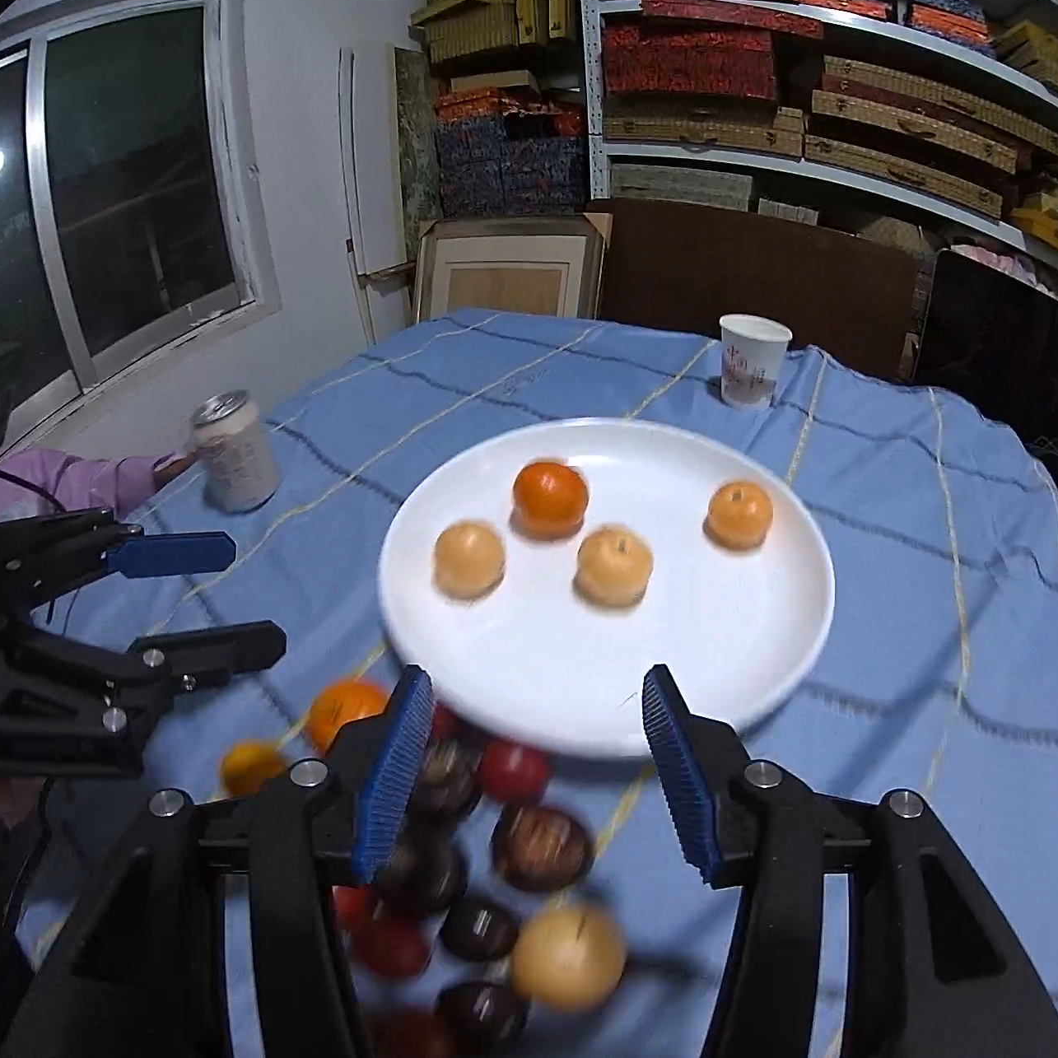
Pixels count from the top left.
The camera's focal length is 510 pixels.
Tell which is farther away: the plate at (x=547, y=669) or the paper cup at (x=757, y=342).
The paper cup is further away.
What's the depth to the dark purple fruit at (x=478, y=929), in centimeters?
It's 14.5 cm away.
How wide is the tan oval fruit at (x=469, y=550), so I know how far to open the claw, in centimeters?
Probably around 3.8 cm.
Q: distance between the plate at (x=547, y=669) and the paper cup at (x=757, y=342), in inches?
Straight line: 14.0 in.
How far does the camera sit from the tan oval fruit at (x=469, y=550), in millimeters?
It's 271 mm away.
